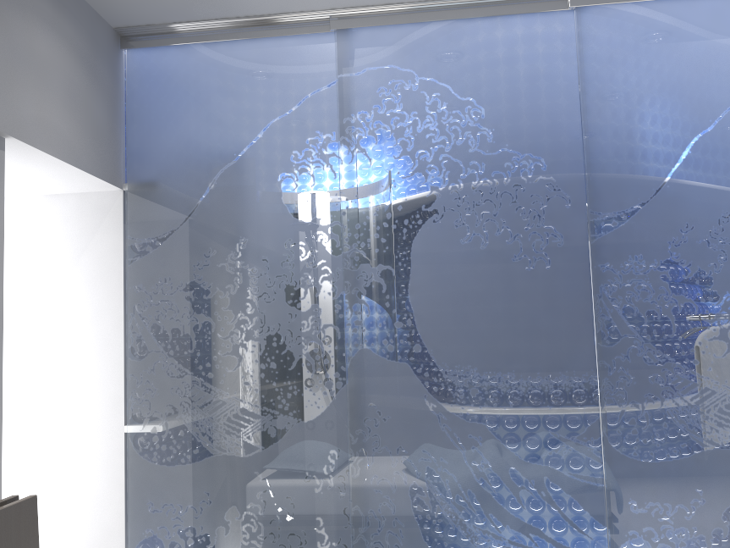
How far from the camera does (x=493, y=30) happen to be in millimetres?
3352

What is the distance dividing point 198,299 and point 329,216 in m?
0.71

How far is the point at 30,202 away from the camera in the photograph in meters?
3.58

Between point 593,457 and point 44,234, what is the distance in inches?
106

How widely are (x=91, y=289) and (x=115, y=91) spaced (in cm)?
93

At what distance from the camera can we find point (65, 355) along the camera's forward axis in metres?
3.50

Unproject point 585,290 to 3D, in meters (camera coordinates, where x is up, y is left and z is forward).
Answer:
(-0.07, -0.94, 3.22)

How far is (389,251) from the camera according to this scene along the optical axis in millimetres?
3327

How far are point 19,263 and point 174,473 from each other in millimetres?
1250

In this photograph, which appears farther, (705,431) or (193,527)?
(193,527)

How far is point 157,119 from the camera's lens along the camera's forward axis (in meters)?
3.52

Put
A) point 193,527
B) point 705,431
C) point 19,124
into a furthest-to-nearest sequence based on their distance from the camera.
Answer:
point 193,527, point 705,431, point 19,124

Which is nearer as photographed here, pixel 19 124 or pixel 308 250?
pixel 19 124

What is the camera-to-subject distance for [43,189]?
11.3 feet

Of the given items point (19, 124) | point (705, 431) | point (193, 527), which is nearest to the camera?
point (19, 124)

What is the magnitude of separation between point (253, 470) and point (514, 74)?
211 cm

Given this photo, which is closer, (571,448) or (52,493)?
(571,448)

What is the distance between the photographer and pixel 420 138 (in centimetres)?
335

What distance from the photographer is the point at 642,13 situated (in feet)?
10.7

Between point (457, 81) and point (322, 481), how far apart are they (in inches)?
73.5

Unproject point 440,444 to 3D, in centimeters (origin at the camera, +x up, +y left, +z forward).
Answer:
(-73, -32, 324)

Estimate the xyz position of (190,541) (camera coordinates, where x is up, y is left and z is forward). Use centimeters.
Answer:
(-119, 78, 335)

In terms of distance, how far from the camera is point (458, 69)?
3355 mm
